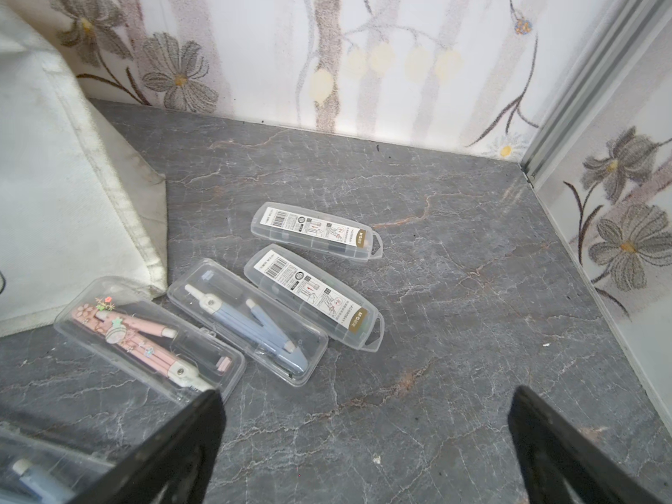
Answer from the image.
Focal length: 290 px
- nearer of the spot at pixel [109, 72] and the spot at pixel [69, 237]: The spot at pixel [69, 237].
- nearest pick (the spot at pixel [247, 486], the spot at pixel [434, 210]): The spot at pixel [247, 486].
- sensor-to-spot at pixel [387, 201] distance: 38 cm.
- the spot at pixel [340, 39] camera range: 39 cm.
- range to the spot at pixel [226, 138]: 42 cm.
